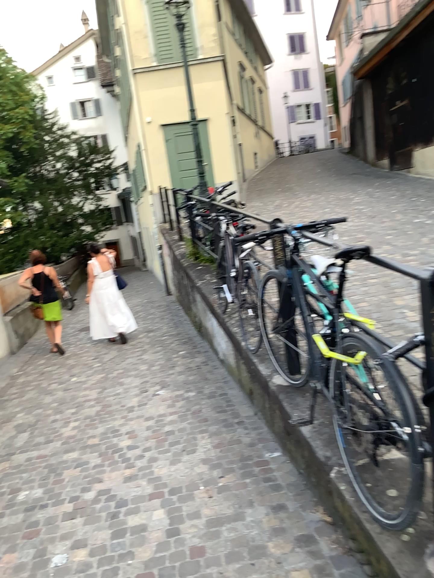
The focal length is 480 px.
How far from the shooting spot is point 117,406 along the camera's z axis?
4.53 m

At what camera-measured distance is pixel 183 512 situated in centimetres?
261

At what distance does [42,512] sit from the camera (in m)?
2.88

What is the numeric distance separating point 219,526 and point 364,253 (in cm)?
154

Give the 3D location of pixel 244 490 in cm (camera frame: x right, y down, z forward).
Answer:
(15, 116, 274)

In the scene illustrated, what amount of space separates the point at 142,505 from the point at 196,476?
1.27 feet

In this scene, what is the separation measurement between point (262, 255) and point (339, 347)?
0.99 metres

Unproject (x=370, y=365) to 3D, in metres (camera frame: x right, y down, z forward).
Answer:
(0.68, 0.35, 2.13)

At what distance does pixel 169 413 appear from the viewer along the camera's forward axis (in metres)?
4.14

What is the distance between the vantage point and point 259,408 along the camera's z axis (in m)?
3.87

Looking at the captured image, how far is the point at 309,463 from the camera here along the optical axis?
240 cm

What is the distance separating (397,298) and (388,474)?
257cm

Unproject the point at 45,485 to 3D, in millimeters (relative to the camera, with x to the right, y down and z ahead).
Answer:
(-1151, 1322, 3205)

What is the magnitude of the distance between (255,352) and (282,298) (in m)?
0.89

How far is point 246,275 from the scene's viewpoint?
342 centimetres

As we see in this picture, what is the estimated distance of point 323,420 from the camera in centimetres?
242

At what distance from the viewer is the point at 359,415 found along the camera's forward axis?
1948 mm

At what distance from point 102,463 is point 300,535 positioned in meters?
1.65
